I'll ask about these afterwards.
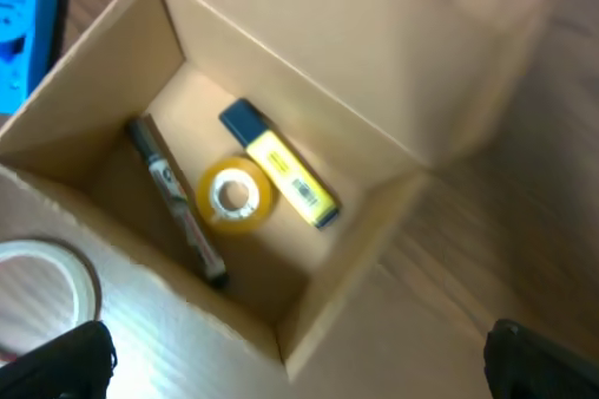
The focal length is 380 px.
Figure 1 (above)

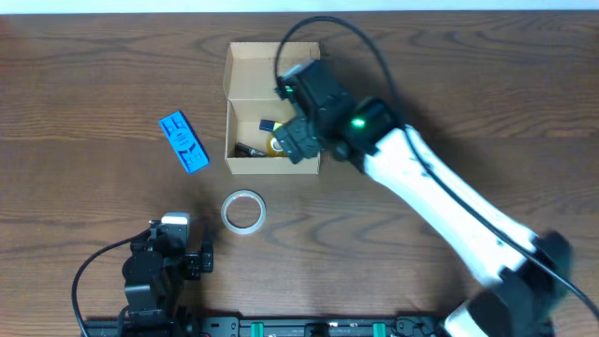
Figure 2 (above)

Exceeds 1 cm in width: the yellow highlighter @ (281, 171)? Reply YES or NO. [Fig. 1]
YES
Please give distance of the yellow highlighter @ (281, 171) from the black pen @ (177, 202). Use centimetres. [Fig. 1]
8.0
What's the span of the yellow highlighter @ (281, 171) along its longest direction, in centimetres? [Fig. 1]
11.5
